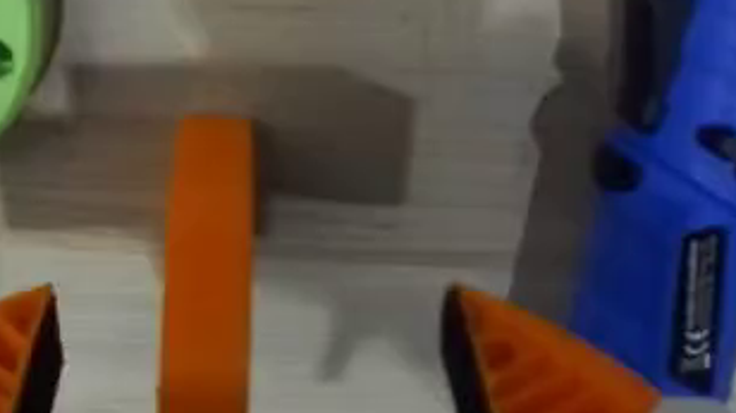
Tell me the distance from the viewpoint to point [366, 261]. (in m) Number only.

0.265

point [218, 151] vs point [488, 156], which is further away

point [488, 156]

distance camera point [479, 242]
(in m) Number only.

0.266

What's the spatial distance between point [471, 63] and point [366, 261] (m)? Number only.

0.066

